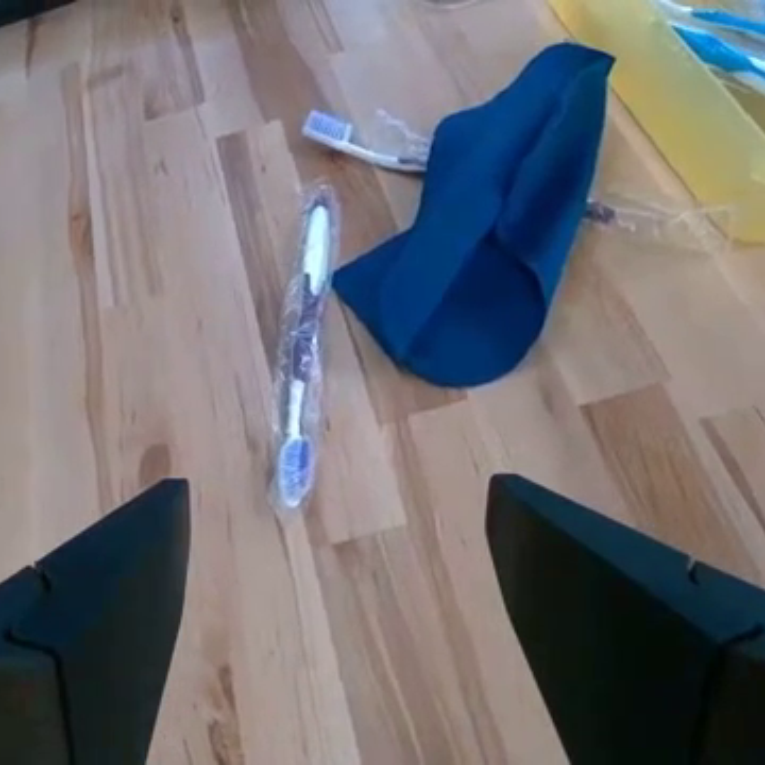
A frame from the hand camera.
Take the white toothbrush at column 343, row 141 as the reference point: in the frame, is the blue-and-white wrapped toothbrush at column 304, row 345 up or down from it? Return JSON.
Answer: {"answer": "down"}
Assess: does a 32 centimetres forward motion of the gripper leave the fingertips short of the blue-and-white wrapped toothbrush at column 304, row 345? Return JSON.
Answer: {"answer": false}
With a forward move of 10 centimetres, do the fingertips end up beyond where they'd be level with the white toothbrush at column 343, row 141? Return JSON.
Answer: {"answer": false}
